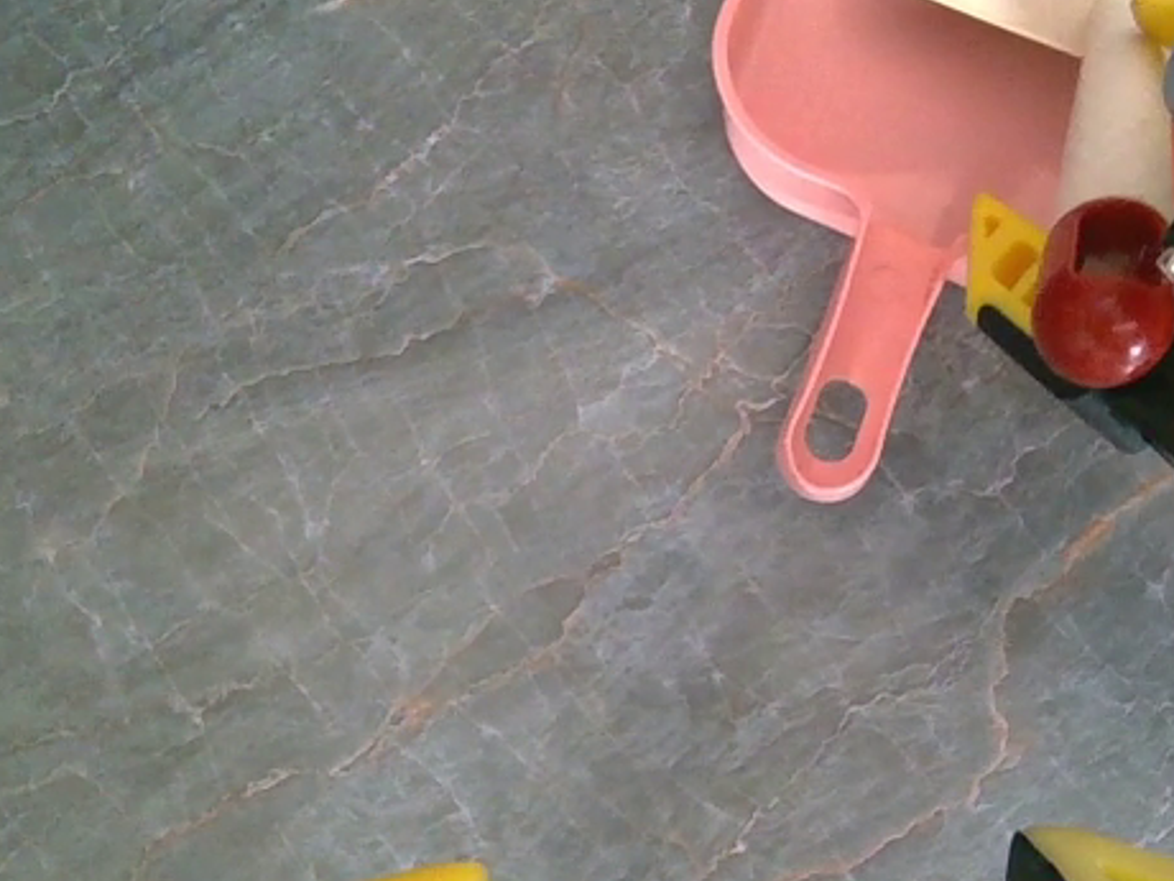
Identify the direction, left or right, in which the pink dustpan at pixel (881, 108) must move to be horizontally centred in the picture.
left

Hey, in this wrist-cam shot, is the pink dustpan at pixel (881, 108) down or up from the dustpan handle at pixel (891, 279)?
up

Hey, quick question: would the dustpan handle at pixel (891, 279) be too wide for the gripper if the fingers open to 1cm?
Yes.

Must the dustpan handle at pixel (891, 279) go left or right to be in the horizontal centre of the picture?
left

